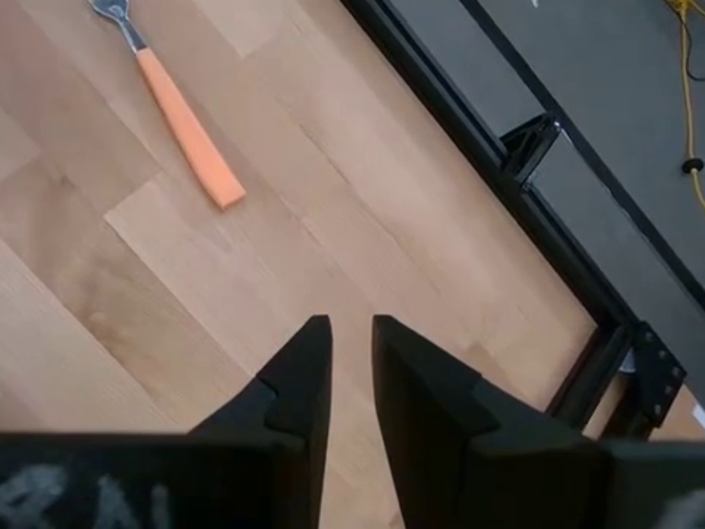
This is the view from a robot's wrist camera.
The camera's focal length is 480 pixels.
closer one? the spot at pixel (300, 182) / the spot at pixel (213, 314)
Between the spot at pixel (300, 182) and the spot at pixel (213, 314), the one more in the foreground is the spot at pixel (213, 314).
Is the camera closer to the spot at pixel (432, 64) than to the fork at pixel (182, 127)? Return a boolean.
False
Give the depth of the spot at pixel (679, 507) relative to the camera.
The depth of the spot at pixel (679, 507) is 1.5 in.
